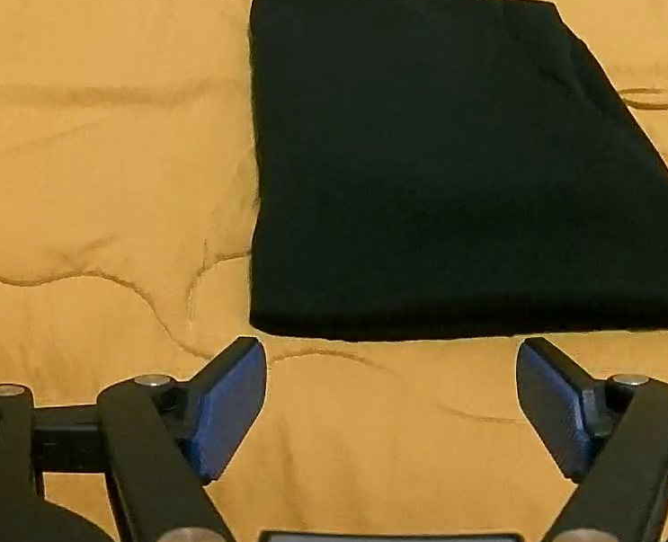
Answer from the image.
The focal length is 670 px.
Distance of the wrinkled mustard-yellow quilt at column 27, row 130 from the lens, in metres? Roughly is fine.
Depth: 0.38 metres.
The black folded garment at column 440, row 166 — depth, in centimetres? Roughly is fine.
Close to 37 centimetres.
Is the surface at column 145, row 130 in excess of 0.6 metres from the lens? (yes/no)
no
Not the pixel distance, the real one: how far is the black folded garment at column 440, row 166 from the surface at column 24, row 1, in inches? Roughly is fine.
Estimated: 15 inches.
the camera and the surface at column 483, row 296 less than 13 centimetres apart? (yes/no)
no
